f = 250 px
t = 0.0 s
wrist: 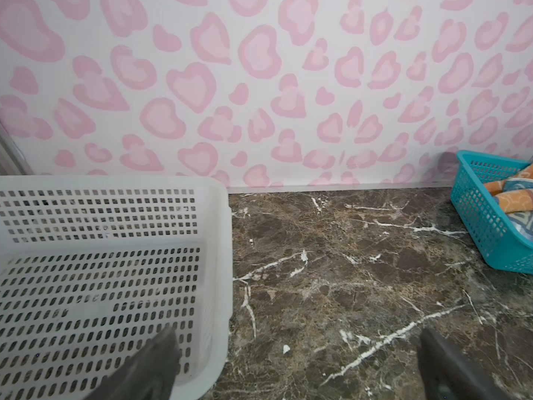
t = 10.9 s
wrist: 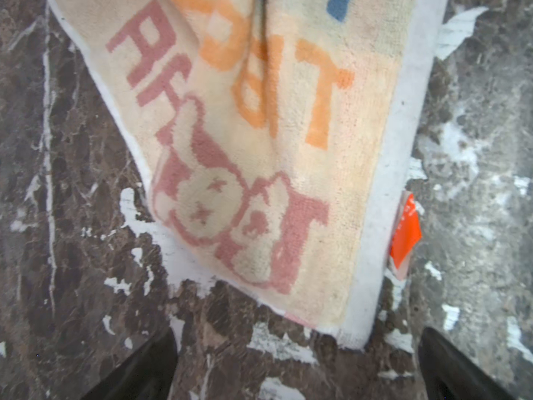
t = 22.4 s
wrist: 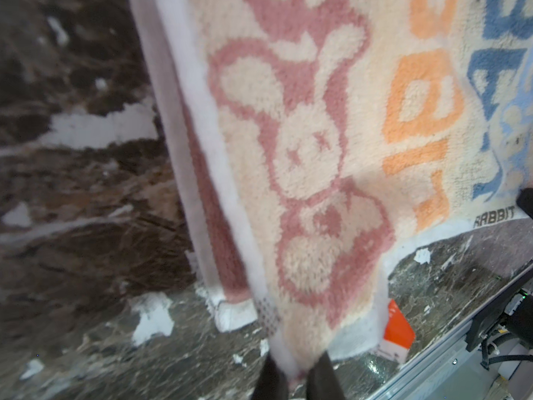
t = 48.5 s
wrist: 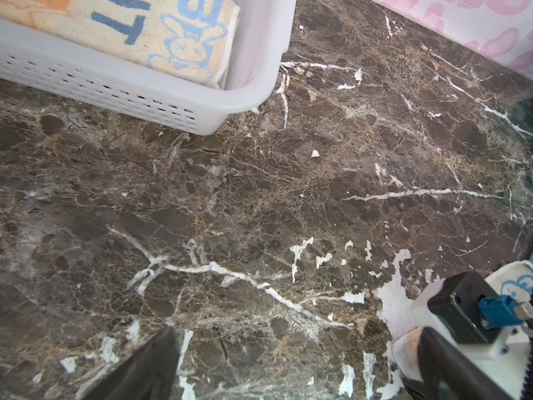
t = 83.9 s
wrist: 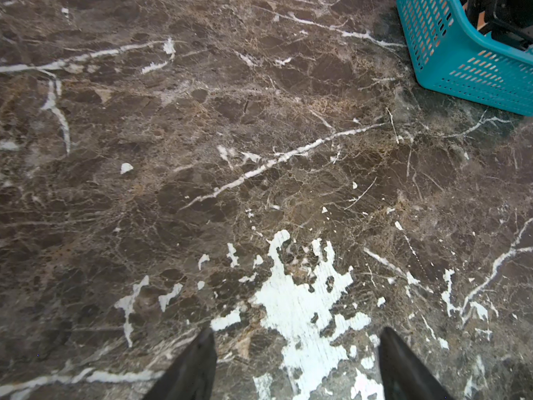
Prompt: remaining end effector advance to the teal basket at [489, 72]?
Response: 32.6 cm

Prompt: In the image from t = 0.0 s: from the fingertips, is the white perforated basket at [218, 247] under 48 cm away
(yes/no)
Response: Yes

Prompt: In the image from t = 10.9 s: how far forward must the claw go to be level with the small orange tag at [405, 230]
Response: 3.4 cm

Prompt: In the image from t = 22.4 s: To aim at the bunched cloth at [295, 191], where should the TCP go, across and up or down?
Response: 0.1 cm right, 4.9 cm up

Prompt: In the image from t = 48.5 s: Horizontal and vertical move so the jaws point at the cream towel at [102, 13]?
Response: 16.7 cm left, 12.5 cm up

